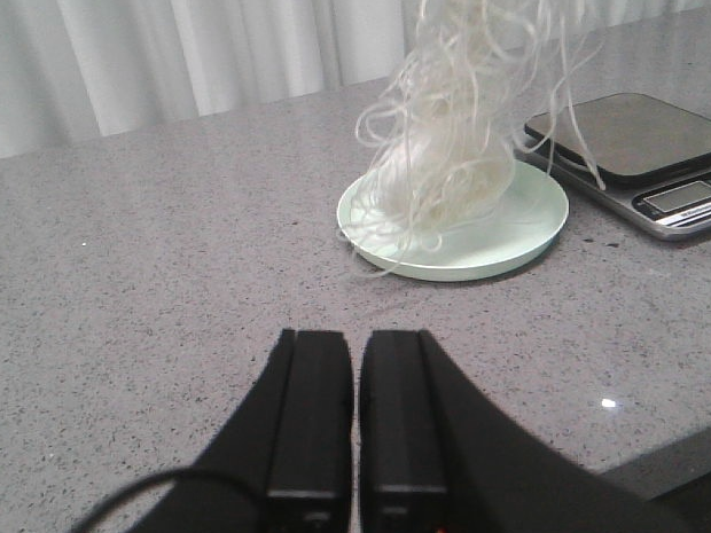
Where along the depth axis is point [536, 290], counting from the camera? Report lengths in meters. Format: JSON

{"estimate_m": 0.388}

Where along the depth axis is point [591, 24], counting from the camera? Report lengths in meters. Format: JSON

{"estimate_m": 0.892}

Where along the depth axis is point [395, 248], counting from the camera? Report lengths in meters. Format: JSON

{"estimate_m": 0.441}

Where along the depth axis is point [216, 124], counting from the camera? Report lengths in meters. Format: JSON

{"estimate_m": 0.734}

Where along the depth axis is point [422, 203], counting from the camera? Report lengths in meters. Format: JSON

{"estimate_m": 0.414}

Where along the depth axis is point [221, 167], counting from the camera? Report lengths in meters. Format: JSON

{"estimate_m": 0.614}

